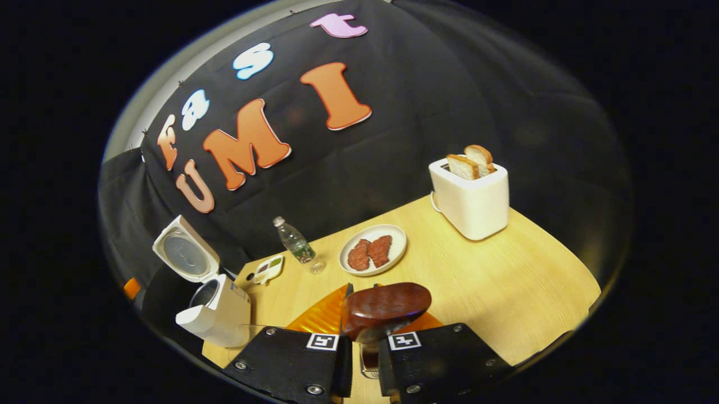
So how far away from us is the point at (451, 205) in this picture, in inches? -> 14.8 inches.
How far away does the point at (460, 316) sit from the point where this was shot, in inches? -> 8.2 inches.
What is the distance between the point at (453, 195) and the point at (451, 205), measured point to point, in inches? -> 1.6 inches.
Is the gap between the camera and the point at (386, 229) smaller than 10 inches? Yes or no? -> No.
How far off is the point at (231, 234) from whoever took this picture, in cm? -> 78.7 centimeters.
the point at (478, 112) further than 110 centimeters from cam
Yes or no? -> No.
